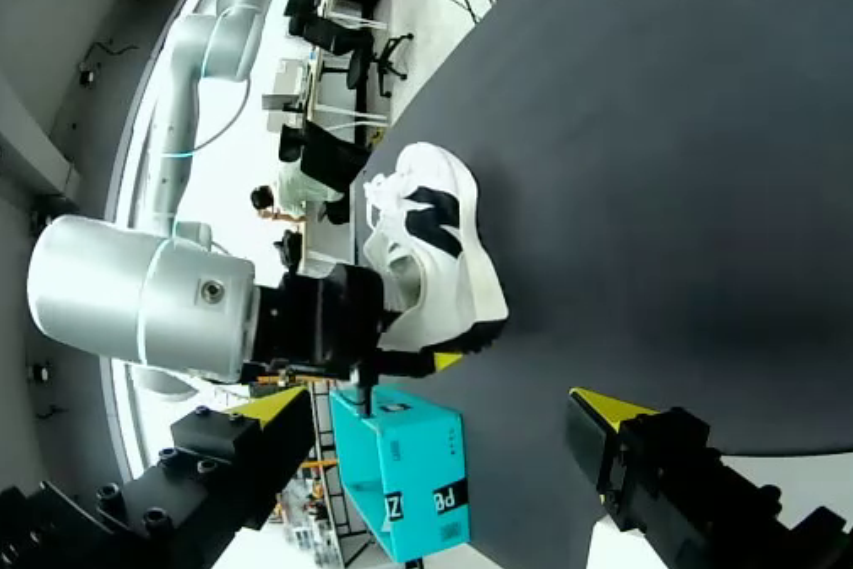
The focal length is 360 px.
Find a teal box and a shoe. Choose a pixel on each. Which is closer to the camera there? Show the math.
Teal box: at (401, 455), depth ≈ 52.2 cm
Shoe: at (431, 260), depth ≈ 34.3 cm
Comparison: 34.3 < 52.2
Closer to the camera: shoe
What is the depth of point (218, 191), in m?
2.973
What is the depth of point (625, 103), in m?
0.315
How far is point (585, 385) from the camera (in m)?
0.364
